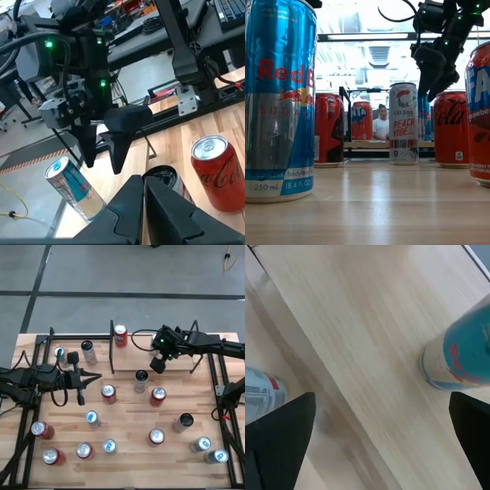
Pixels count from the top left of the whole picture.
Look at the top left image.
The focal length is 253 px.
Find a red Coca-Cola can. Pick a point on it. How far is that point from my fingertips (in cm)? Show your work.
Where the fingertips would meet: pixel (143, 186), depth ~ 11.0 cm
Red Coca-Cola can: pixel (219, 173), depth ~ 36.1 cm
Ahead = object depth - fingertip depth = 36.1 - 11.0 = 25.1 cm
Right of the fingertips ~ 13.3 cm
Down from the fingertips ~ 2.5 cm
Distance = sqrt(ahead**2 + right**2 + down**2) = sqrt(25.1**2 + 13.3**2 + 2.5**2) = 28.5 cm
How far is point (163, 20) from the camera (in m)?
0.540
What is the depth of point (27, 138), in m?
4.191
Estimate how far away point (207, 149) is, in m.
0.369
